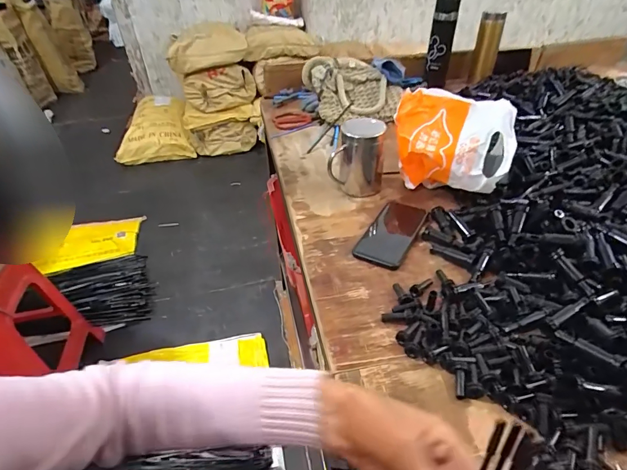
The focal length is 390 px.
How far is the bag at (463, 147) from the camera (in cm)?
67.4
